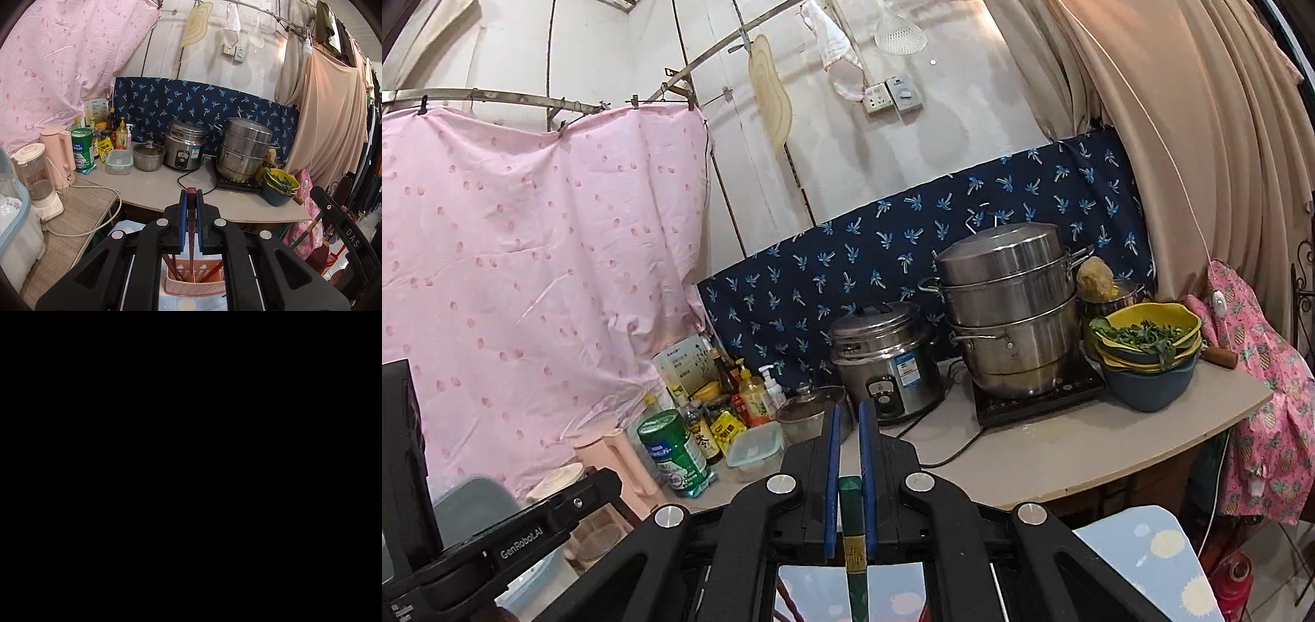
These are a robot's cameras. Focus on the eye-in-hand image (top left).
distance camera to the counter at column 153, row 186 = 68.3 cm
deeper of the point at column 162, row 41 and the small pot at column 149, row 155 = the point at column 162, row 41
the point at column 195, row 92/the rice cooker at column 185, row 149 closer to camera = the rice cooker at column 185, row 149
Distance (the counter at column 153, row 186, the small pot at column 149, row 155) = 16.8 cm
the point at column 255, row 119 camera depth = 99.7 cm
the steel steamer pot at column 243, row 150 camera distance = 70.1 cm
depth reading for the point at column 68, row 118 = 57.5 cm
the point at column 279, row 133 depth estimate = 96.5 cm
